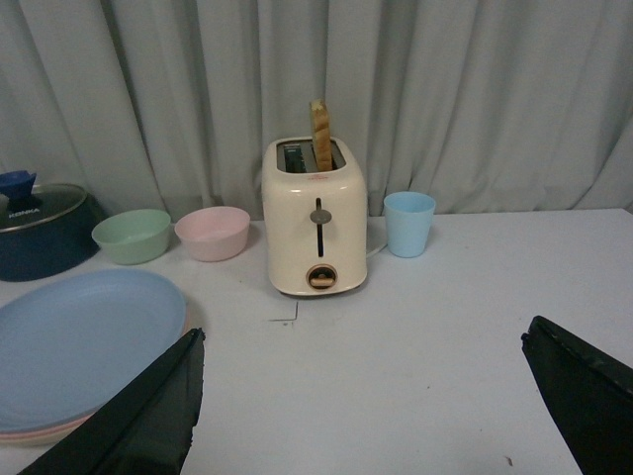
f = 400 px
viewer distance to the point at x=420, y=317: 49.2 cm.
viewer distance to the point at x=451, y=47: 55.7 cm.
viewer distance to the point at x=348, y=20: 53.2 cm.
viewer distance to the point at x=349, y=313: 50.1 cm.
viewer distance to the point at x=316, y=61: 58.1 cm.
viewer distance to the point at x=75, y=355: 44.9 cm.
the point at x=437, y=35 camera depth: 54.8 cm.
